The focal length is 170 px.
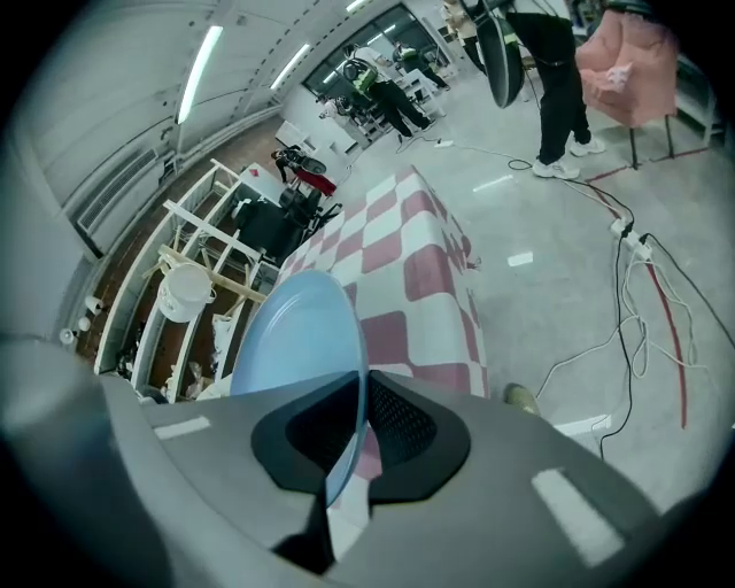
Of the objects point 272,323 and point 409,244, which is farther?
point 409,244

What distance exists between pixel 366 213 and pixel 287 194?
226.2 cm

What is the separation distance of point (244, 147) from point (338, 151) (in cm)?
257.7

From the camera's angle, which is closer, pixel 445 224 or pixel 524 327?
pixel 445 224

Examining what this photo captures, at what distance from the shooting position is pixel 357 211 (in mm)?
422

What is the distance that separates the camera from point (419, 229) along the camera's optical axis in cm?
24.4

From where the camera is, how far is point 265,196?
224.7 cm

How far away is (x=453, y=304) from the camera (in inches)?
7.04

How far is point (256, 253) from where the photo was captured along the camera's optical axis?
2.01 meters

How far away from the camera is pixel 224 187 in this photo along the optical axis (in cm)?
180.2

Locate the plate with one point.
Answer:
(304, 334)

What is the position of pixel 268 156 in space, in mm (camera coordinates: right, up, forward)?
(-2269, 3003, 3057)

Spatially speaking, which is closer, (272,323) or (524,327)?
(272,323)

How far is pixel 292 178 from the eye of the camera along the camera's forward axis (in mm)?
3484

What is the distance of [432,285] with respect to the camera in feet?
0.63

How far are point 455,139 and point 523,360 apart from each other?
203.0 centimetres

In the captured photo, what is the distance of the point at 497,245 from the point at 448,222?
618 mm

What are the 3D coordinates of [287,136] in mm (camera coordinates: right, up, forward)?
(-2025, 3860, 3302)
